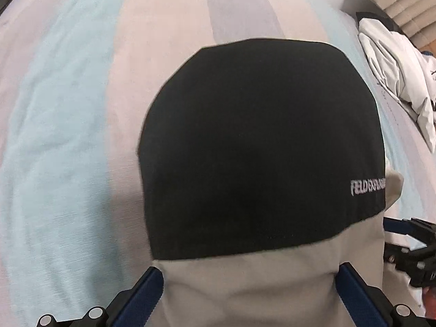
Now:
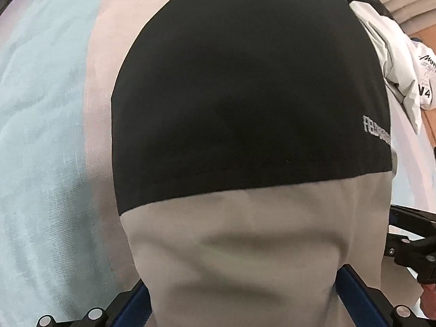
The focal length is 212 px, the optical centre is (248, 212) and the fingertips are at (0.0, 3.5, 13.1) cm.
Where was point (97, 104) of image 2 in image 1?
[122, 150]
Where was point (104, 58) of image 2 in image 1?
[124, 104]
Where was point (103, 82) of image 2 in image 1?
[125, 128]
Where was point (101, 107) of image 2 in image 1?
[126, 153]
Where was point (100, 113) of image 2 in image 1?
[125, 159]
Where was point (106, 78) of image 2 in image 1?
[127, 125]
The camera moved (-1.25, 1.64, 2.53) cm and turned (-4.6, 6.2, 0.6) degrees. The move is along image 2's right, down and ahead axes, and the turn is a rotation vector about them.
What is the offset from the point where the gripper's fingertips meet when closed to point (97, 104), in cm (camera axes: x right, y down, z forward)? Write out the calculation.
Same point in image 1: (122, 150)
Lens distortion: too large to triangulate
Depth by eye ≈ 11.2 cm
Right of the camera ≈ -11.1 cm
Down from the camera ≈ -8.0 cm
From the fingertips = (right, down, depth) - fingertips = (-11.1, -8.0, 11.2) - (0.0, 3.5, 13.1) = (-11.1, -11.5, -1.9) cm
Would closing now pinch that exact spot? no
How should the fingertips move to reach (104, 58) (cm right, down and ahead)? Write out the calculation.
Same point in image 1: (124, 104)
Lens distortion: too large to triangulate
Depth by eye ≈ 11.2 cm
Right of the camera ≈ -12.4 cm
Down from the camera ≈ -13.2 cm
From the fingertips = (right, down, depth) - fingertips = (-12.4, -13.2, 11.2) - (0.0, 3.5, 13.1) = (-12.4, -16.7, -1.9) cm
Would closing now pinch that exact spot? no
